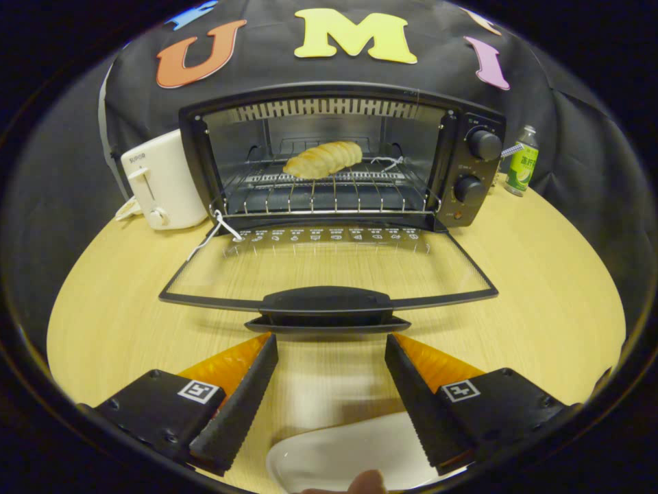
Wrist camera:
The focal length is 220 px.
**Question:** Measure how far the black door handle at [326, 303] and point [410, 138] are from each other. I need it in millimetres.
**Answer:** about 260 mm

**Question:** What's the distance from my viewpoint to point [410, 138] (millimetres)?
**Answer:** about 253 mm

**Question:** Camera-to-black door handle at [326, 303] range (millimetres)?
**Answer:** about 142 mm

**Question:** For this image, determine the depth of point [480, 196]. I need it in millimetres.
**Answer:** about 199 mm

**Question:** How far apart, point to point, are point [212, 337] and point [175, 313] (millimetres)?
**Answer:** about 61 mm

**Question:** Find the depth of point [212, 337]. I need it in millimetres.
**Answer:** about 165 mm

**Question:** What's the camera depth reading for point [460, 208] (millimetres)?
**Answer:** about 220 mm

